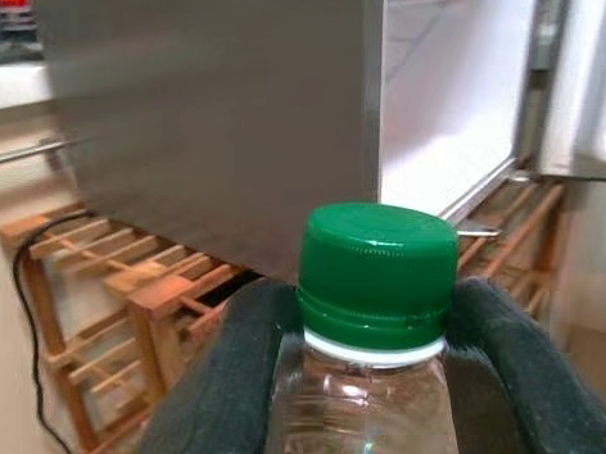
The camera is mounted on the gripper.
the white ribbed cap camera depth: not in view
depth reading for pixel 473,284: 8.5 cm
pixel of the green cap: 375,266
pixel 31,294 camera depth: 61.5 cm
